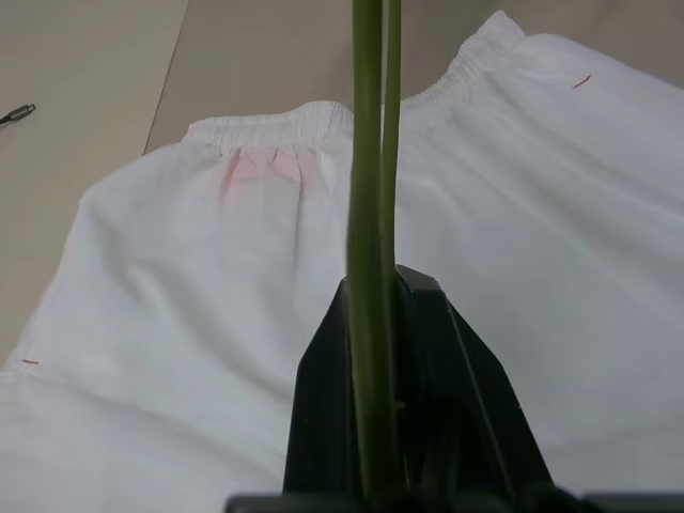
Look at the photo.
Which sits further from the lens, the spot at pixel [514, 64] or the spot at pixel [620, 384]?
the spot at pixel [514, 64]
Which sits further from the lens, the spot at pixel [199, 125] or the spot at pixel [599, 164]?
the spot at pixel [199, 125]
Which sits further from the lens, the spot at pixel [409, 311] or the spot at pixel [588, 84]?
the spot at pixel [588, 84]
